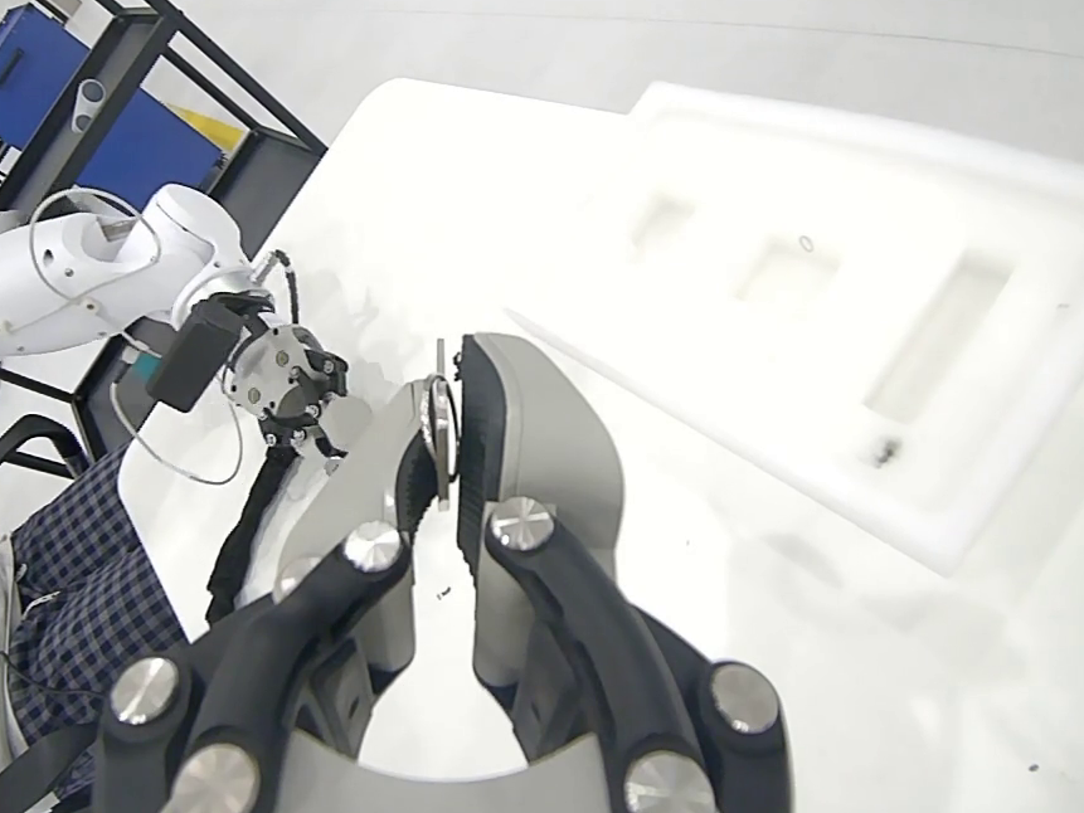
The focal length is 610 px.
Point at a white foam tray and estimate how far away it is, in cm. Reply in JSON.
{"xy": [939, 242], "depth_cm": 30.3}
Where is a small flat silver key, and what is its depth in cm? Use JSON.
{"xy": [437, 422], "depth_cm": 11.3}
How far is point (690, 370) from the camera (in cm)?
35.2
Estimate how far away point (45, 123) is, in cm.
109.1
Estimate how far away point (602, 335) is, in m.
0.39
